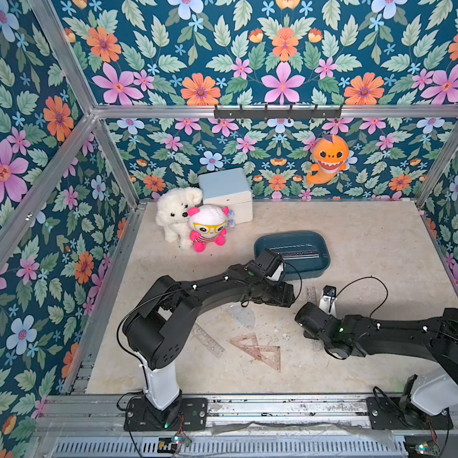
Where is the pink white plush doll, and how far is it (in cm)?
(208, 222), 95.4 cm
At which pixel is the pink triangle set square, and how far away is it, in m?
(254, 349), 0.857 m
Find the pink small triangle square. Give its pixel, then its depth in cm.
(271, 356), 84.7 cm
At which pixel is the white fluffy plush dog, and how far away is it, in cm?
(173, 205), 94.9 cm
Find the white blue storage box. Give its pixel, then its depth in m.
(230, 188), 1.043 m
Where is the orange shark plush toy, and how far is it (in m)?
(331, 152), 0.983 m
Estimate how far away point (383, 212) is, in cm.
118.9
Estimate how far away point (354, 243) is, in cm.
109.9
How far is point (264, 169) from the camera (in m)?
1.154
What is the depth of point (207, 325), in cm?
90.5
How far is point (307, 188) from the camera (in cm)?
122.3
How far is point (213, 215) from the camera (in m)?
0.957
